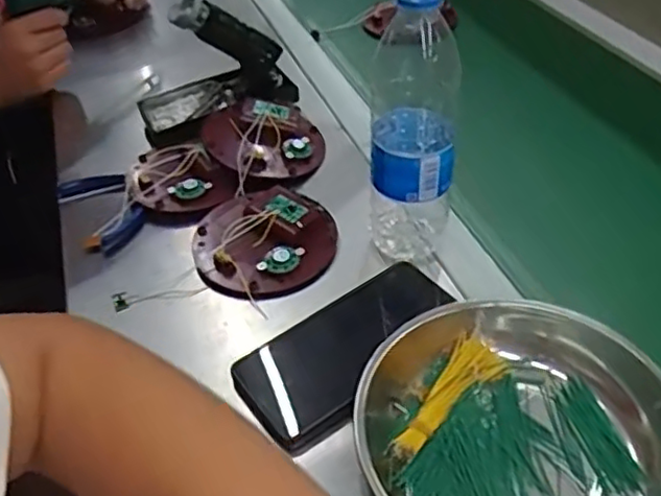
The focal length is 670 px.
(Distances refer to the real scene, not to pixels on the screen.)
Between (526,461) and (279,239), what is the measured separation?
25.4 centimetres

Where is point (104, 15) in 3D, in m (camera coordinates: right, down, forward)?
(-0.324, -0.335, 0.939)

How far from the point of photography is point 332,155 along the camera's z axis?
66.9 cm

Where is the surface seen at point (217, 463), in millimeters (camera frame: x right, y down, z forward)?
(-50, 95, 299)

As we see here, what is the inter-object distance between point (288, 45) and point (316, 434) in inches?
23.15

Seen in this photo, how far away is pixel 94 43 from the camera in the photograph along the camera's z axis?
0.896 m

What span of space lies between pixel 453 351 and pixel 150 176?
1.107 ft

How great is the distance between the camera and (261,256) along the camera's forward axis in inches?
21.94

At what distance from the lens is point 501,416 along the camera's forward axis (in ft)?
1.435

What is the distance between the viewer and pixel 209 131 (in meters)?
0.663

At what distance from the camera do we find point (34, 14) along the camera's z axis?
0.810 m

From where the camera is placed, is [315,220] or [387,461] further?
[315,220]

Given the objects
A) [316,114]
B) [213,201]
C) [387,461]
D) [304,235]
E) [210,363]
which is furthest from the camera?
[316,114]

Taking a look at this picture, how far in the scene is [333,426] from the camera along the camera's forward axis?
447 mm

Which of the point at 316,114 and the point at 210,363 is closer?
the point at 210,363

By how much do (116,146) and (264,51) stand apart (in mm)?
302

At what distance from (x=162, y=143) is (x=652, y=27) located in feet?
2.624

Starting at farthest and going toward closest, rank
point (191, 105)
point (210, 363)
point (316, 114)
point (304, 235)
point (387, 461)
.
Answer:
point (316, 114)
point (191, 105)
point (304, 235)
point (210, 363)
point (387, 461)

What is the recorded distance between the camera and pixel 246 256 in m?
0.561

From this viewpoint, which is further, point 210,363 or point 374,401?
point 210,363

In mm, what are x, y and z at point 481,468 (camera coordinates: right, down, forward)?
(90, 132, 414)

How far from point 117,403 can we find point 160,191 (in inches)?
13.76

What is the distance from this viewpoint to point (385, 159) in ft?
1.614
